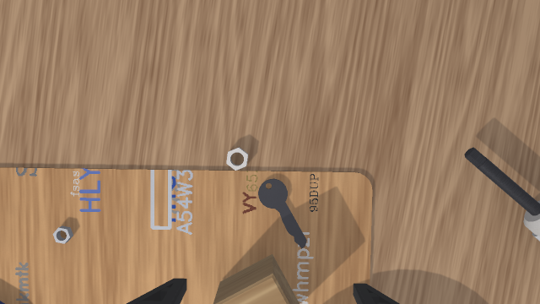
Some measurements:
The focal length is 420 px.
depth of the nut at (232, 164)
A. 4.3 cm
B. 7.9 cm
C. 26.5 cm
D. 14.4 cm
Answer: C
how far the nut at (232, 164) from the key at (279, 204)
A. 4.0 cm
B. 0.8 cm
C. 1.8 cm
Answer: A
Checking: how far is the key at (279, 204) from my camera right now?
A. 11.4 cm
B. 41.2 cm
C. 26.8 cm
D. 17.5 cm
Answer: C
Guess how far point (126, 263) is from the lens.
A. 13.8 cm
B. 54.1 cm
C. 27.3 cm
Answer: C
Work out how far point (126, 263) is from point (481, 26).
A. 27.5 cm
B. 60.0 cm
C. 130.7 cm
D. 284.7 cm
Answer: A
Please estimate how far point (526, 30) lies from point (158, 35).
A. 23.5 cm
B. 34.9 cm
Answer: A
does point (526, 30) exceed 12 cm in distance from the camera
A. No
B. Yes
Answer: B
